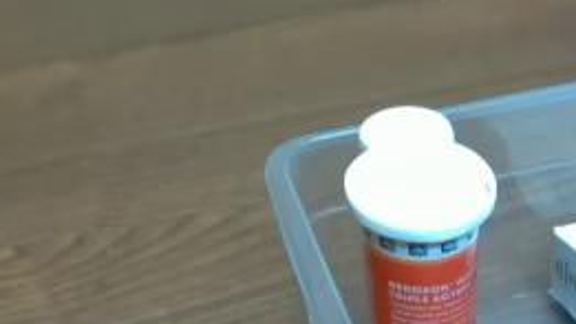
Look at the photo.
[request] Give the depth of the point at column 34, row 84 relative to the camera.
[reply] 56.1 centimeters
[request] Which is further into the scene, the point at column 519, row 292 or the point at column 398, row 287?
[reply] the point at column 519, row 292
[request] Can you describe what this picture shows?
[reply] A red-orange tube with white lettering and a white cap stands in a clear plastic bin on a brown wood-grain surface, with another white round top behind it and part of a white box at the right edge.
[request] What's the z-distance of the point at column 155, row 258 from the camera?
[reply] 37.1 centimeters
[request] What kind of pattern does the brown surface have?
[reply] Wood grain
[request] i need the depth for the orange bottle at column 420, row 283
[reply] 17.7 centimeters
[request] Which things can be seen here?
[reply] A red-orange tube with a white cap, another white round top, a clear plastic bin, part of a white box, a wood-grain surface
